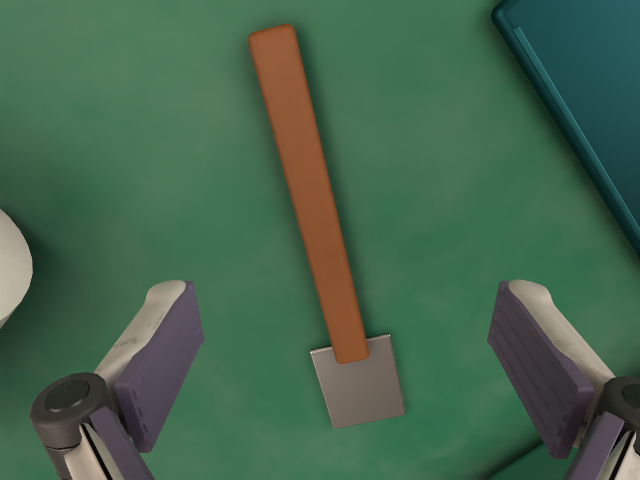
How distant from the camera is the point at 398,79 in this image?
0.531 ft

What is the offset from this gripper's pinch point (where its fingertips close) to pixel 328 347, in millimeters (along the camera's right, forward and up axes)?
(-4, 78, -33)

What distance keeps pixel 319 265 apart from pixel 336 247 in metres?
0.012

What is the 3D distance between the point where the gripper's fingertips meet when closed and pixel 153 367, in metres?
0.060

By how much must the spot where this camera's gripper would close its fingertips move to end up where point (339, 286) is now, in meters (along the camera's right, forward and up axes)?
(0.001, 0.057, 0.001)

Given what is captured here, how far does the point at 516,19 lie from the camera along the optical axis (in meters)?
0.147

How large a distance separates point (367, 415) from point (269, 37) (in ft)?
0.657

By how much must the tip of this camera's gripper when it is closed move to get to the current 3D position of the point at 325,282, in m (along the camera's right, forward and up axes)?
(-0.005, 0.055, 0.003)

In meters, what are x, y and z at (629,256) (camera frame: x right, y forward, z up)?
(0.153, 0.200, -0.008)

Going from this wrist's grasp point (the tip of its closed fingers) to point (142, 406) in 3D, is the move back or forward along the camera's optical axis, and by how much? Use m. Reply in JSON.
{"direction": "back", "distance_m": 0.038}

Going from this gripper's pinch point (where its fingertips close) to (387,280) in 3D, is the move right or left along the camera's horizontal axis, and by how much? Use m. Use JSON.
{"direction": "right", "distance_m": 0.025}

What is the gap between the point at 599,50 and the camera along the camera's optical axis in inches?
6.02

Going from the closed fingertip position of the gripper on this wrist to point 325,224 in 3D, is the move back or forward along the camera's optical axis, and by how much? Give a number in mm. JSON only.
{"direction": "forward", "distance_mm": 43}

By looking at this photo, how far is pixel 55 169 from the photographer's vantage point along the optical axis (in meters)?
0.171

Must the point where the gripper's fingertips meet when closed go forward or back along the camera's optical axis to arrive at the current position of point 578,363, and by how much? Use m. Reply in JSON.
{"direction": "back", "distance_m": 0.040}

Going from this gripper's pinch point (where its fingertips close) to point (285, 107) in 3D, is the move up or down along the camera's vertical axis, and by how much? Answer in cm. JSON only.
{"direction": "up", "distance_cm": 7.5}

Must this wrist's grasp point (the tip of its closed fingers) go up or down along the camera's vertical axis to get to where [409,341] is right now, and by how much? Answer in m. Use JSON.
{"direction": "down", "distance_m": 0.031}

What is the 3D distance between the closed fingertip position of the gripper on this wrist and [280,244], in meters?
0.065

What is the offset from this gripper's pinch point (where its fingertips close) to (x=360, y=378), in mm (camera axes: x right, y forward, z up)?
(14, 87, -53)
